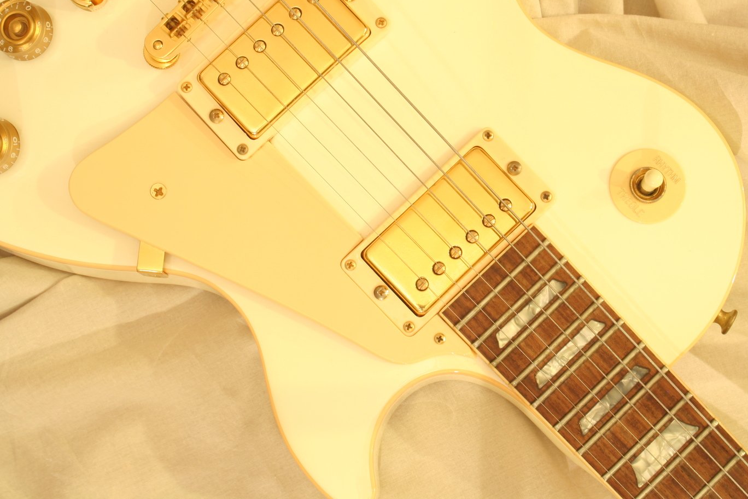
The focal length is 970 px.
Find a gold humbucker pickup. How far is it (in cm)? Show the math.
Location: (283, 54)
Edge pixels: (224, 107), (343, 0)
Size in the image = √((343 − 224)² + (107 − 0)²) = 160 px
Real size ≈ 7.2 cm
Distance = focal length × real size ÷ size in the image = 970 × 7.2 ÷ 160 = 43.6 cm
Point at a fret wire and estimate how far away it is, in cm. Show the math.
Location: (599, 387)
Edge pixels: (554, 427), (638, 352)
Size in the image = √((638 − 554)² + (427 − 352)²) = 113 px
Real size ≈ 4.9 cm
Distance = focal length × real size ÷ size in the image = 970 × 4.9 ÷ 113 = 42.1 cm
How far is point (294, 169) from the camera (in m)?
0.443
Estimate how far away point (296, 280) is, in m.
0.436
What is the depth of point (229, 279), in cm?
44.0
